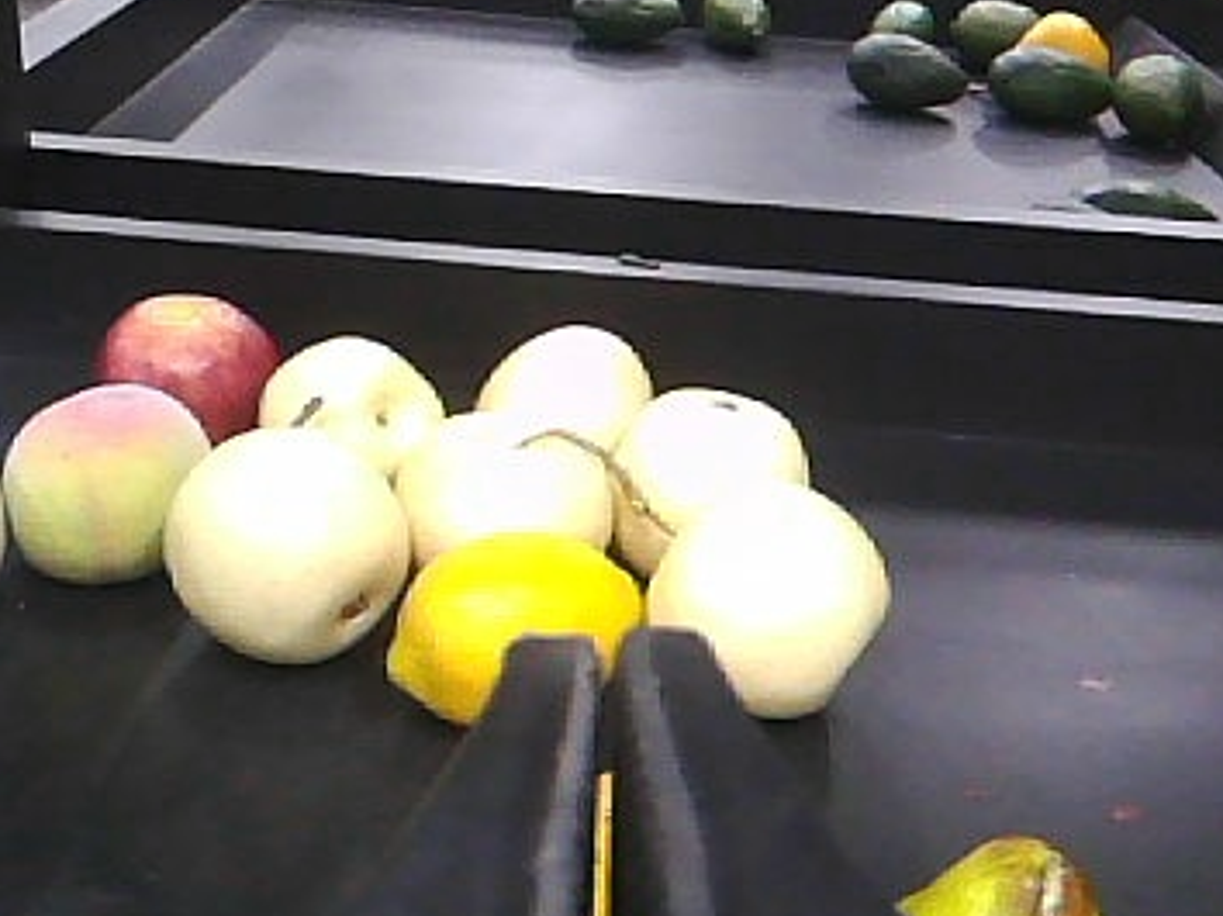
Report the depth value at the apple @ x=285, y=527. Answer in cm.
The camera is 59.1 centimeters from the apple @ x=285, y=527.
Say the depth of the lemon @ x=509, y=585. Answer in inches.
Approximately 22.7 inches.
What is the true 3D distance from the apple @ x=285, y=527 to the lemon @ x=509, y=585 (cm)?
~8.2 centimeters
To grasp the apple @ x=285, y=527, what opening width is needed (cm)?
About 8.5 centimeters, judging by the image.
